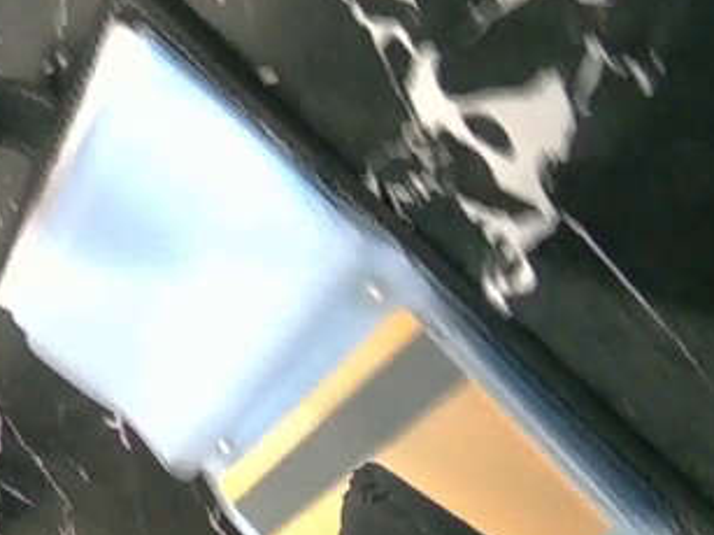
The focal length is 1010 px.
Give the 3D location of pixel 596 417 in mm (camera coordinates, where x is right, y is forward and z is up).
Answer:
(42, 194, -28)

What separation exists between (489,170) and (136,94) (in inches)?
2.87

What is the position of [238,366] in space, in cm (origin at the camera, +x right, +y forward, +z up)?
(-2.6, 22.1, -2.2)

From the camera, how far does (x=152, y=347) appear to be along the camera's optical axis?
0.234m

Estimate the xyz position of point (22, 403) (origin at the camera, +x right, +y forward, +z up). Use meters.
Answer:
(-0.104, 0.300, -0.042)

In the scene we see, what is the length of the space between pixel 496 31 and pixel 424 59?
13 millimetres

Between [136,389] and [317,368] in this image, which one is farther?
[136,389]

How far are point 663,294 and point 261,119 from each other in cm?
7.8

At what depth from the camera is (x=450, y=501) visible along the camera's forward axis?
8.15 inches

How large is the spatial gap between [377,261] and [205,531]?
123mm

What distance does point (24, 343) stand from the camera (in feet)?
0.926

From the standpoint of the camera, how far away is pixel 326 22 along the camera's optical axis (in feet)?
0.596

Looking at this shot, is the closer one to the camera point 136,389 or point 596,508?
point 596,508

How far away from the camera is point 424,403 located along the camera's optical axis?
7.88 inches

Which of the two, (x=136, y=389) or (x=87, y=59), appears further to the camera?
(x=136, y=389)

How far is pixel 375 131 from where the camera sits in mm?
188

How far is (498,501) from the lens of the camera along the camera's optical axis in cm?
20.1

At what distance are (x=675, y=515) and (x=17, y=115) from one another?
0.165m

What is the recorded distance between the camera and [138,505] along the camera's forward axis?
0.292m

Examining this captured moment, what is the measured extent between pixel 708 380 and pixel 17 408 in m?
0.205

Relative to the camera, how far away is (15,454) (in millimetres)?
319
